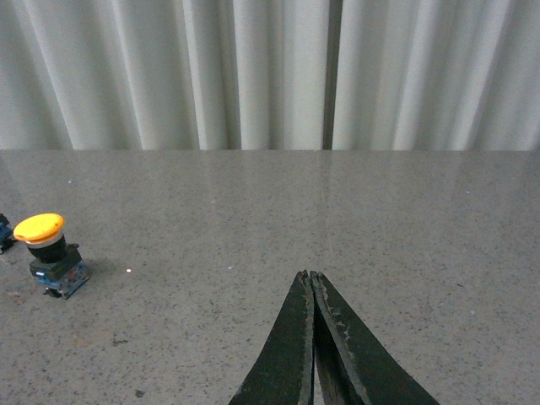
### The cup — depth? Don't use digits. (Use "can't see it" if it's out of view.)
can't see it

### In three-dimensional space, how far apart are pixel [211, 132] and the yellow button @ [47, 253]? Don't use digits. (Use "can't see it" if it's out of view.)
sixteen inches

